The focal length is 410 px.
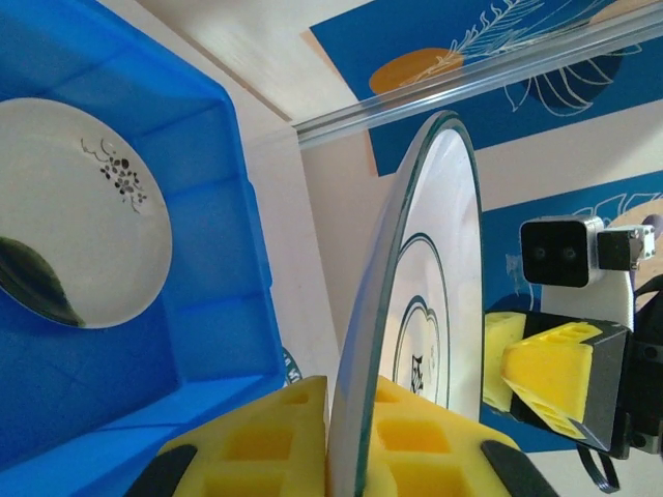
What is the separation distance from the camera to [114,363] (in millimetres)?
280

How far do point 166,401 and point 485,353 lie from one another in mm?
223

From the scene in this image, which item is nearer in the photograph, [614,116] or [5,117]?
[5,117]

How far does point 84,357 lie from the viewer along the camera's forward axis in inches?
10.25

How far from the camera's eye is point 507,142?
0.721 m

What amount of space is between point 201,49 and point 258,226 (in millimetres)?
317

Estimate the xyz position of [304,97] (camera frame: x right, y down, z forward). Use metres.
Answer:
(-0.048, -0.259, 0.700)

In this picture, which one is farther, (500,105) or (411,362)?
(500,105)

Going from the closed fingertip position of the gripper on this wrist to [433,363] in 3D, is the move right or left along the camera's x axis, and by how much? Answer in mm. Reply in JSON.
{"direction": "right", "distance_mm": 39}

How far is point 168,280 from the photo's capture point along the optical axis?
337 millimetres

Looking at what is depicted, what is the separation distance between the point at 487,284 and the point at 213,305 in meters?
0.540

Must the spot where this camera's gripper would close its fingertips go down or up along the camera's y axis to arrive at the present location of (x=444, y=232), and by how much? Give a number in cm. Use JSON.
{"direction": "up", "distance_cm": 4.1}

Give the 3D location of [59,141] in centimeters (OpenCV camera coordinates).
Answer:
(-18.4, -7.2, 27.3)

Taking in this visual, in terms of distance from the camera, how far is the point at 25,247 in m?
0.236

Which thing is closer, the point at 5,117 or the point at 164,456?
the point at 164,456

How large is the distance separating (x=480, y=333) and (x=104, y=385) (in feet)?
0.787

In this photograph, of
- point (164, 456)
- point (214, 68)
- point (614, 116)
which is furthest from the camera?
point (614, 116)

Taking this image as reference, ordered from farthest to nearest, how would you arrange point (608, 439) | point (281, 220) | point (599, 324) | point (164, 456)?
point (281, 220)
point (599, 324)
point (608, 439)
point (164, 456)

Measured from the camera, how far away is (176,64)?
26.9 cm

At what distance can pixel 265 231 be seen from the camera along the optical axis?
557 millimetres

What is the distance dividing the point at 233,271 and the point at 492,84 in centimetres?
62.3

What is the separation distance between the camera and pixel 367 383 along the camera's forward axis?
63mm

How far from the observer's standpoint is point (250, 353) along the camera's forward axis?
0.316 meters

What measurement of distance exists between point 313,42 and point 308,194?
31.8 cm

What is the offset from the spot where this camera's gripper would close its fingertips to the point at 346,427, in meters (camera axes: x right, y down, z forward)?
(0.001, -0.008, -0.033)

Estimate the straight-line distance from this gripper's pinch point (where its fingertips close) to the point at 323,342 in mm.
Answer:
587

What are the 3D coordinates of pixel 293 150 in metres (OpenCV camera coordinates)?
(-0.069, -0.175, 0.732)
